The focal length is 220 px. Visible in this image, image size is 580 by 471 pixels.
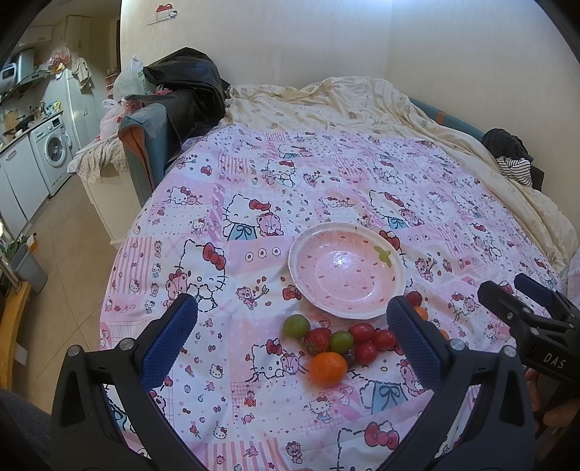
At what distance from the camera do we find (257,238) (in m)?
0.384

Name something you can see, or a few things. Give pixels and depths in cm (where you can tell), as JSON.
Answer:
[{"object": "black coat", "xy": [181, 94]}, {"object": "bedspread", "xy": [326, 170], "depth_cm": 59.4}, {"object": "crumpled cream duvet", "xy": [344, 101], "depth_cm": 121.7}, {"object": "strawberry", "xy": [316, 341], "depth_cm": 24.4}, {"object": "washing machine", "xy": [53, 149]}, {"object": "empty pink strawberry-patterned bowl", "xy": [346, 270], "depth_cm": 37.0}]

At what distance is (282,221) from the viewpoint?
1.373 ft

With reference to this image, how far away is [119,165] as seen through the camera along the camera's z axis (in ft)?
1.849

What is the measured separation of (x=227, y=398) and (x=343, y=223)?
0.350m

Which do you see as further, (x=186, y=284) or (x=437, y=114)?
(x=437, y=114)

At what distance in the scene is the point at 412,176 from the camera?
0.619 metres

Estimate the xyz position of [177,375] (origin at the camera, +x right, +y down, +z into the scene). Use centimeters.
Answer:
(-13.5, 16.9, 19.8)

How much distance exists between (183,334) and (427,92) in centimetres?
170.8

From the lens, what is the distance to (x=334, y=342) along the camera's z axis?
0.837ft

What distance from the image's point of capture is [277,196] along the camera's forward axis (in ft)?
1.609

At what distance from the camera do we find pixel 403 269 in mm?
345

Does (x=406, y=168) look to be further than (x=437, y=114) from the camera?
No

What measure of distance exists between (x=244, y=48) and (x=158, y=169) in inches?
50.11

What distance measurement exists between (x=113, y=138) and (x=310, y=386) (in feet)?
2.938

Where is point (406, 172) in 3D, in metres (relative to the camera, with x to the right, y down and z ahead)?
(0.368, -0.192, 0.632)

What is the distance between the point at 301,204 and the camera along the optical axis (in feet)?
1.546

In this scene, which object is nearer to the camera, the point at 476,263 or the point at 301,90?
the point at 476,263
